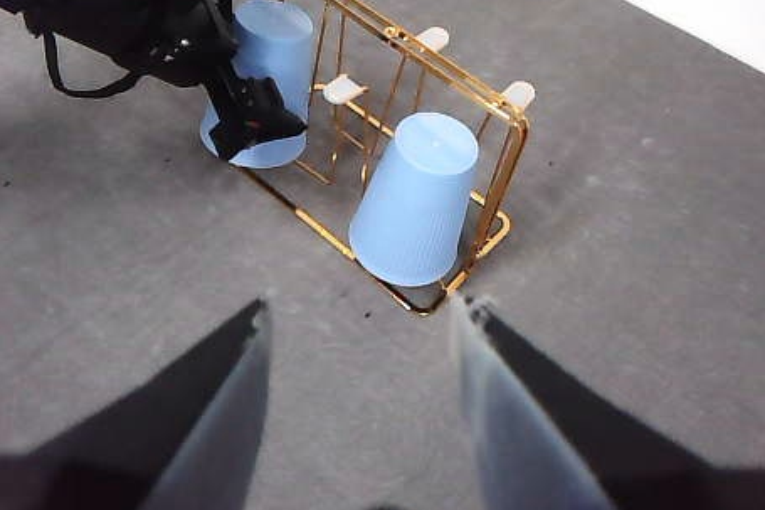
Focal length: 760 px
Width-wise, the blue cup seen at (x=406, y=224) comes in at 6.7 cm.
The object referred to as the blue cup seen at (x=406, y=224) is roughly 12.5 cm long.
